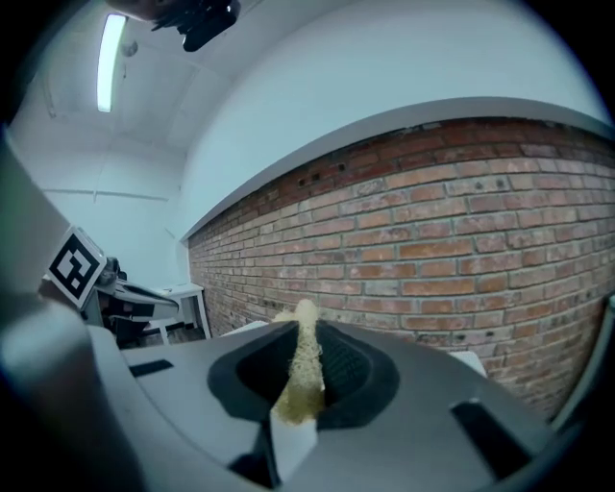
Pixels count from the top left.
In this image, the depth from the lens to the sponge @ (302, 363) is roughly 9.3 cm.
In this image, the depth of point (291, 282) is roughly 65.7 cm.
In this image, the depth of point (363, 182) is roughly 47.2 cm.
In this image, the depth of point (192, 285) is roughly 152.2 cm.
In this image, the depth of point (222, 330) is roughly 116.6 cm.
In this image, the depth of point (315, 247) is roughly 58.6 cm.
